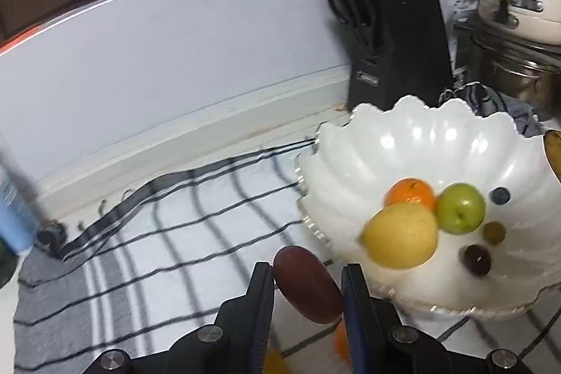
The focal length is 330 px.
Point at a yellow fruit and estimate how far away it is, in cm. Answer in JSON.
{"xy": [401, 237], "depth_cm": 25.0}
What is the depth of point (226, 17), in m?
0.38
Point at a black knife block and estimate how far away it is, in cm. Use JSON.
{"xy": [410, 61], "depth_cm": 40.8}
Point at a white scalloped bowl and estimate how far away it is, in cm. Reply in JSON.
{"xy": [443, 146], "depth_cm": 37.6}
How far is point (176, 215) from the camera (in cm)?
37.0
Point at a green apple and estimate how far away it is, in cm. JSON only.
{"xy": [461, 206], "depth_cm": 27.4}
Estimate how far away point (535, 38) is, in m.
0.38
